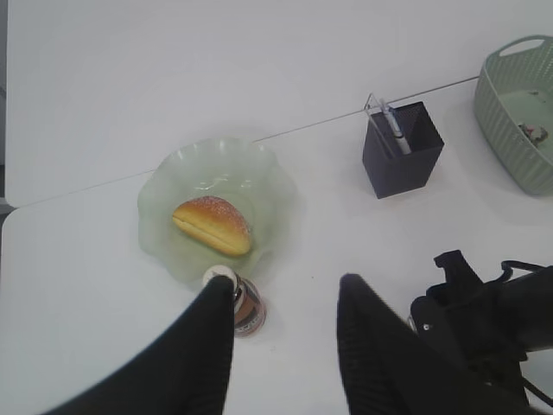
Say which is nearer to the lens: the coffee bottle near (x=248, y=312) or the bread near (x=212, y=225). The closer one is the coffee bottle.
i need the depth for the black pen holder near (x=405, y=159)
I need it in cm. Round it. The camera is 52 centimetres from the black pen holder near (x=405, y=159).
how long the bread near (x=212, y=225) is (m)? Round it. I'd put the bread near (x=212, y=225) at 0.11 metres.
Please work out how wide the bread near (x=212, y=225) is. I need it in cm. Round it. Maybe 6 centimetres.
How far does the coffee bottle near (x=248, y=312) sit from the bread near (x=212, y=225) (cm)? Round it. The distance is about 13 centimetres.
